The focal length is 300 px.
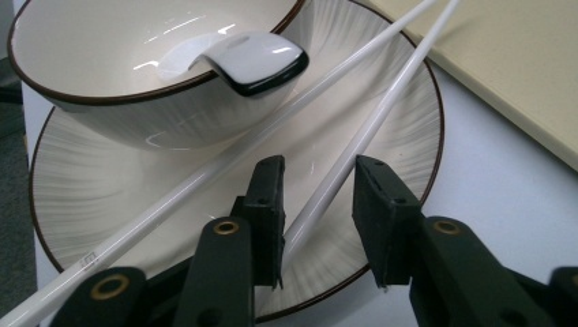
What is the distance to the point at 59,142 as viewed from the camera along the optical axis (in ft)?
0.464

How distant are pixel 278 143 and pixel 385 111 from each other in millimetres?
54

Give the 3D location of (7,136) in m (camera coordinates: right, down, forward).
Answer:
(-1.027, -0.098, 1.071)

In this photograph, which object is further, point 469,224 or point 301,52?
point 469,224

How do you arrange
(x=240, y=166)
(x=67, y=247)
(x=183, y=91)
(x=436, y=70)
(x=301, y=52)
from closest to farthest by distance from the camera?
(x=301, y=52) < (x=183, y=91) < (x=67, y=247) < (x=240, y=166) < (x=436, y=70)

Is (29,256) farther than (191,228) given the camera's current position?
Yes

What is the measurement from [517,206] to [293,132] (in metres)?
0.105

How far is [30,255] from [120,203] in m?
0.979

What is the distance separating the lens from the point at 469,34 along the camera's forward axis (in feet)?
0.574

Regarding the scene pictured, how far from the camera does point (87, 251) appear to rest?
0.384ft

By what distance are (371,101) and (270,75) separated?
0.104 meters

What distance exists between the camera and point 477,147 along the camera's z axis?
5.57 inches

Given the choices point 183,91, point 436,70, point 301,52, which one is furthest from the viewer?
point 436,70

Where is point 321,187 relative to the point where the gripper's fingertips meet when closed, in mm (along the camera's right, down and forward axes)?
(2, 1, -2)

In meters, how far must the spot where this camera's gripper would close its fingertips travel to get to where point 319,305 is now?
0.049

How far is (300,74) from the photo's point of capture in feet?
0.201

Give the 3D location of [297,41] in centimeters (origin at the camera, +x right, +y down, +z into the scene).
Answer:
(0.3, -4.2, 10.2)

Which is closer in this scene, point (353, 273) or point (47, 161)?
point (353, 273)

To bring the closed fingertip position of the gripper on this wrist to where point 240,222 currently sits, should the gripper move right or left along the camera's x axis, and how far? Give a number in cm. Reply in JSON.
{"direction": "left", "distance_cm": 2.1}

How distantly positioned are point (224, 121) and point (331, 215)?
0.173 ft

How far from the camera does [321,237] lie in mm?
111

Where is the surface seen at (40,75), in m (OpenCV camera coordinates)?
(-0.086, -0.031, 0.102)

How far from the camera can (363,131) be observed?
14.0 centimetres

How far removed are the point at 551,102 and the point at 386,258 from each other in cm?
13.9

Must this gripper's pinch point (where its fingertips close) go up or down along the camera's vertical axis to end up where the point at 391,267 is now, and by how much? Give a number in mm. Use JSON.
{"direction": "down", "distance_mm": 19}

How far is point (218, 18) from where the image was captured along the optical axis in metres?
0.160

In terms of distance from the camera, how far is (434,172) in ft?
0.349
